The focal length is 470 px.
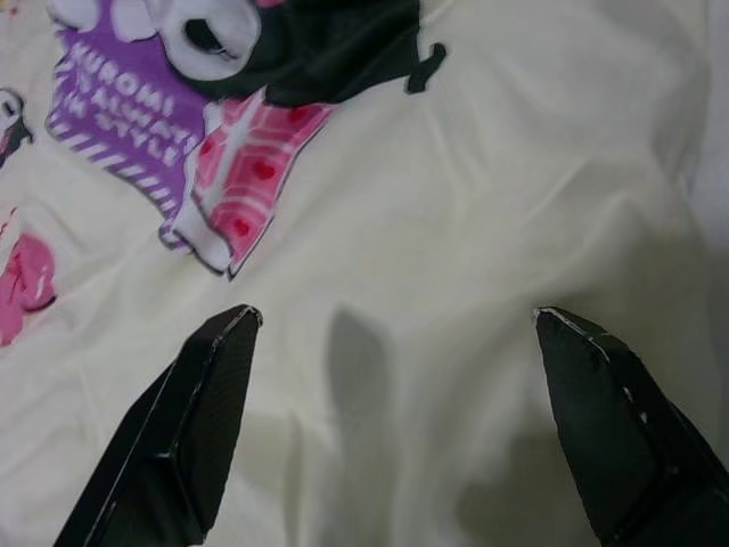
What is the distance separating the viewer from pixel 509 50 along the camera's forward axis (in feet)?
0.488

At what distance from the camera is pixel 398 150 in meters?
0.166

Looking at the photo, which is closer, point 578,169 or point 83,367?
point 578,169

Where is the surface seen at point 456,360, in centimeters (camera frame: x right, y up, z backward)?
(2.5, -2.5, -13.1)

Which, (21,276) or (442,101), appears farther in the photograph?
(21,276)

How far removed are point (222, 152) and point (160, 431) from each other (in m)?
0.150

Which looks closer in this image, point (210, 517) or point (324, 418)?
point (210, 517)

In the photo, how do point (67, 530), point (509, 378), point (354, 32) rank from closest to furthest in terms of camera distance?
point (67, 530), point (509, 378), point (354, 32)

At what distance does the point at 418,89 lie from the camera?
16.9cm

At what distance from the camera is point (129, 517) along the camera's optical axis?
0.206 ft

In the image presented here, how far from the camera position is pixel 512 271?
0.132m

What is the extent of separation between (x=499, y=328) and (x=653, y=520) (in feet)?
0.208

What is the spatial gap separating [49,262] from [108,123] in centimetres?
8.8

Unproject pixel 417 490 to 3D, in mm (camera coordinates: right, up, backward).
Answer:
(14, -61, -129)

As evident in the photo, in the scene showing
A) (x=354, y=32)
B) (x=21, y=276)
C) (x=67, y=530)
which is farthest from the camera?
(x=21, y=276)

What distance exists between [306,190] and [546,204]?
88 mm

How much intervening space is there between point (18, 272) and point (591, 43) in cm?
30.8

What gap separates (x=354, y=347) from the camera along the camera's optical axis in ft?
0.493

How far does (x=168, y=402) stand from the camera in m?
0.074

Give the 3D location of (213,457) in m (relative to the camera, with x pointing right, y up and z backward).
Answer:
(-0.026, -0.032, -0.079)

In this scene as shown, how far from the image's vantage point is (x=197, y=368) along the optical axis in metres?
0.079

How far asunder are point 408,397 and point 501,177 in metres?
0.072

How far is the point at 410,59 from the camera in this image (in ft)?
0.568
